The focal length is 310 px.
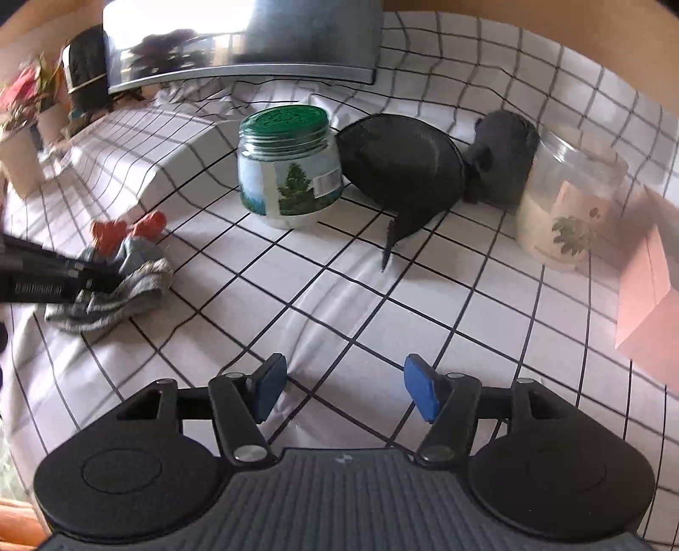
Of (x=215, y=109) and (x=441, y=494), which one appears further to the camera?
(x=215, y=109)

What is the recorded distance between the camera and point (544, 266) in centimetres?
21.4

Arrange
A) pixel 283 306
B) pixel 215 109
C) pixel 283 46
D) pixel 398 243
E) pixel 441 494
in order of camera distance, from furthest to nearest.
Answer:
pixel 215 109 > pixel 283 46 > pixel 398 243 > pixel 283 306 > pixel 441 494

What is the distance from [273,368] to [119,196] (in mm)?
304

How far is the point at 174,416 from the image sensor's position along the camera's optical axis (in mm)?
65

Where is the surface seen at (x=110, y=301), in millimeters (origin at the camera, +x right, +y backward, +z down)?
(-158, -173, 10)

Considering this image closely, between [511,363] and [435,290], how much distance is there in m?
0.068

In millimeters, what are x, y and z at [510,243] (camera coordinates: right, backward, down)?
(135, -230, -35)

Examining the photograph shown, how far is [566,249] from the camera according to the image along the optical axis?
0.193 m

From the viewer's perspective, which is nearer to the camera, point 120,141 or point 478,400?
point 478,400

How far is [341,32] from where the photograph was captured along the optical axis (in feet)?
0.770

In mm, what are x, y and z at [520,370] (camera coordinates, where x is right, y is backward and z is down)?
(103, -160, 49)

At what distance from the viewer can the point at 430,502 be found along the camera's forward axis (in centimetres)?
4.3

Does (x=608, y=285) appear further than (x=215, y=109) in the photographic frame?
No

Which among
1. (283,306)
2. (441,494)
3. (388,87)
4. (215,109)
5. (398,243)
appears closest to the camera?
(441,494)

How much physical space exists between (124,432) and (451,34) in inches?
16.21

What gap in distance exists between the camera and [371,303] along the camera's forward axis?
193mm

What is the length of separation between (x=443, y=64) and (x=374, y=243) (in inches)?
9.88

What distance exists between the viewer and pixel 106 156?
12.47 inches

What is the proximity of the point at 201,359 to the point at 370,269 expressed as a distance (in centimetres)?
12.2

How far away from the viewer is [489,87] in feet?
0.888

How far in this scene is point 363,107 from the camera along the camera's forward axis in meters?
0.337

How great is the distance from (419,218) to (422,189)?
0.026 metres
